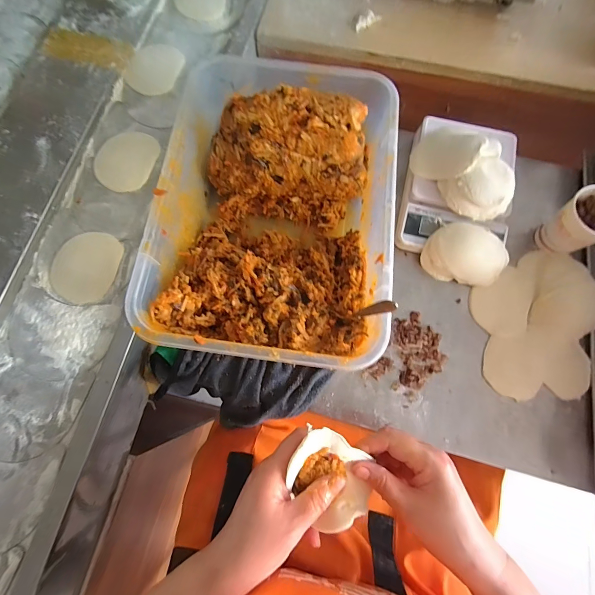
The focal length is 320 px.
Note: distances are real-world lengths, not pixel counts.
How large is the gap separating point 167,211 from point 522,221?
1.739 ft

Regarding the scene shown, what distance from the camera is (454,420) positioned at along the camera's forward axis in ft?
1.38

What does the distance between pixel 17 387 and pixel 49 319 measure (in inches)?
3.56

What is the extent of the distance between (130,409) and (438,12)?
816mm

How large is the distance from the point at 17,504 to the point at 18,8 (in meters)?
0.78

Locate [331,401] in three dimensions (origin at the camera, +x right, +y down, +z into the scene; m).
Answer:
(0.046, 0.141, 0.429)

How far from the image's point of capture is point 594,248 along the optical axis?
483 mm

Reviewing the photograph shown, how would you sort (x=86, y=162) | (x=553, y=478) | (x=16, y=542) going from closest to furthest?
(x=16, y=542), (x=553, y=478), (x=86, y=162)

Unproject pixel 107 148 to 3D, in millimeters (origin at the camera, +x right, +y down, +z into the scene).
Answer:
(-292, -229, 485)

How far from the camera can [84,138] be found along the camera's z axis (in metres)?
0.48

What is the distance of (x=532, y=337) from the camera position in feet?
1.46

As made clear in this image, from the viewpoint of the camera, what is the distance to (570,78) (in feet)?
1.67

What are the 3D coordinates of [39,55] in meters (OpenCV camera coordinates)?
(-0.423, -0.396, 0.517)

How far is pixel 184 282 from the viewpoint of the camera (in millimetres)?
367

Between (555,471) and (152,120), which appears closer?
(555,471)

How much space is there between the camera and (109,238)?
17.53 inches

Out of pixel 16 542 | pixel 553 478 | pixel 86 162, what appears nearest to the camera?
pixel 16 542

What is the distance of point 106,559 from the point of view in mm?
459

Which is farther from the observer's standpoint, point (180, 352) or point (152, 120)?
point (152, 120)

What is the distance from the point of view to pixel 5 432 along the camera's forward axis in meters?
0.39

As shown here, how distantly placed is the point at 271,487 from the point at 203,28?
0.69 m

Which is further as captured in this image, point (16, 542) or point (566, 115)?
point (566, 115)

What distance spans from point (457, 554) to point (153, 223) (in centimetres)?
40.9
